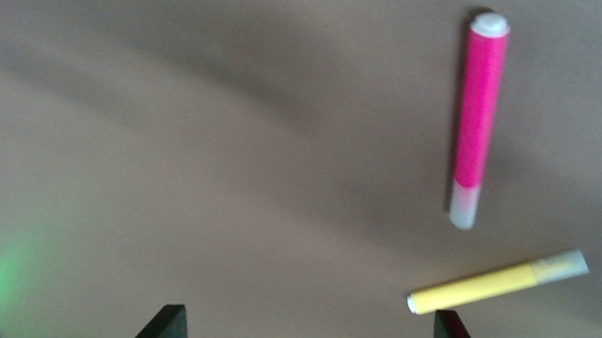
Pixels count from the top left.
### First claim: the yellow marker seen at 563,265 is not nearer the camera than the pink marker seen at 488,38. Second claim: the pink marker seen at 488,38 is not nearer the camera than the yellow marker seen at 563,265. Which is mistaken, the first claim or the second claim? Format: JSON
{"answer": "the second claim"}

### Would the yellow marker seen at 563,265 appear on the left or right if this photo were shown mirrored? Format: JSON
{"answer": "left"}

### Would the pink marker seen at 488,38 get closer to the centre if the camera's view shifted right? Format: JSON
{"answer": "yes"}

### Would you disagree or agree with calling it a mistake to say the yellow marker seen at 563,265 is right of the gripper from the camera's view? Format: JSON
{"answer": "disagree"}

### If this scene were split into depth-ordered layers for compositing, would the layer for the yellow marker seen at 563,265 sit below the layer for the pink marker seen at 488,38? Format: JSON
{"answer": "yes"}

